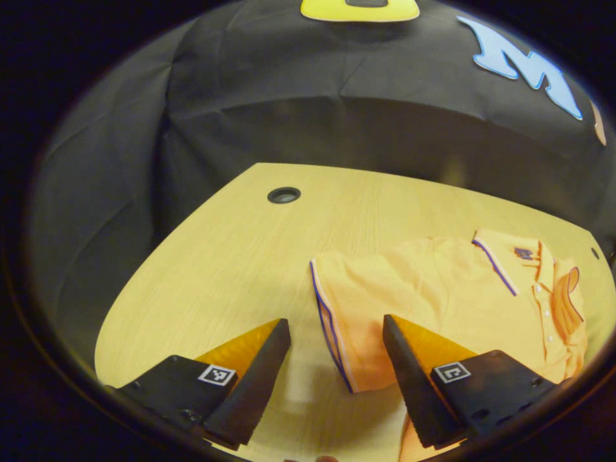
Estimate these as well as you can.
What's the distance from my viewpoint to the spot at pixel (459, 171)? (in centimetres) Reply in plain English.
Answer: From the lens, the spot at pixel (459, 171) is about 34.2cm away.
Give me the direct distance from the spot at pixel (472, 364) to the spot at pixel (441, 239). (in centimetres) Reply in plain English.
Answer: The distance separating the spot at pixel (472, 364) and the spot at pixel (441, 239) is roughly 22.6cm.
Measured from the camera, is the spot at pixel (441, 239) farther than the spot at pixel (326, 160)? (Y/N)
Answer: N
